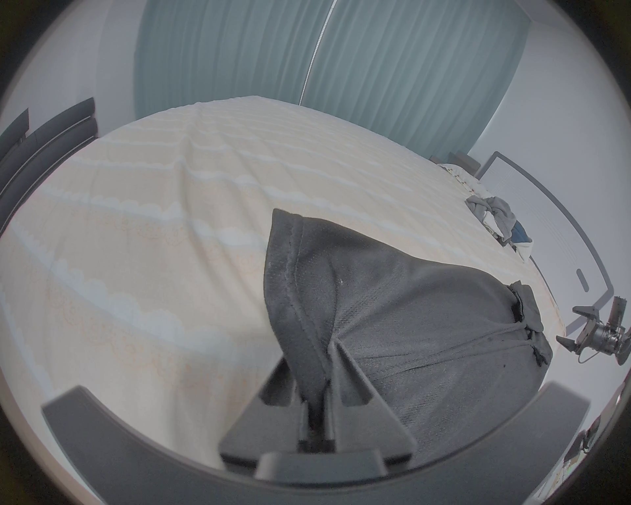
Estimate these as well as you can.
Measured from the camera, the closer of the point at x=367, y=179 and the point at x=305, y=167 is the point at x=305, y=167.
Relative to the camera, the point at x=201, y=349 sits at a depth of 6.9 centimeters.
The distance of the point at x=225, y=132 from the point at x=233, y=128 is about 3.3 centimeters.
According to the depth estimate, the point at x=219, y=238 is 11.3 centimeters from the camera.
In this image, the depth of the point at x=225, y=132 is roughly 24.8 centimeters.
